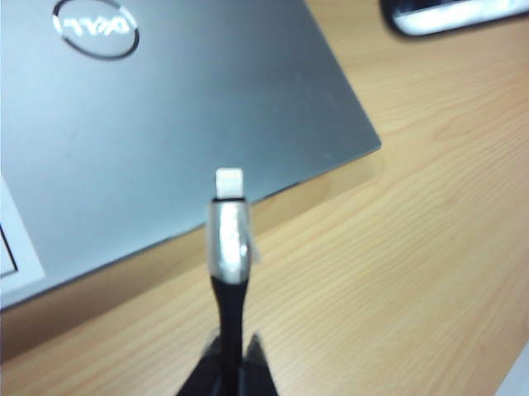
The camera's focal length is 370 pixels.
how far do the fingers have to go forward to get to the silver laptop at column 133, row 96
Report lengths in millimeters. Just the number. 124
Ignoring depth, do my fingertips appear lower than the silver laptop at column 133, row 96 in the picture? yes
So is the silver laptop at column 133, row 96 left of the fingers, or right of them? left
